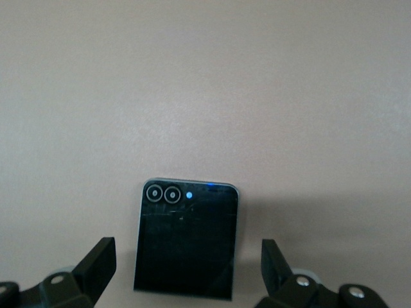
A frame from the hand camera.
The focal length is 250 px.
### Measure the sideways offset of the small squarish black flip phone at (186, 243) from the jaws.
Left: 0.5 cm

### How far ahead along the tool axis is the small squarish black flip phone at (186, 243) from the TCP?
1.7 cm

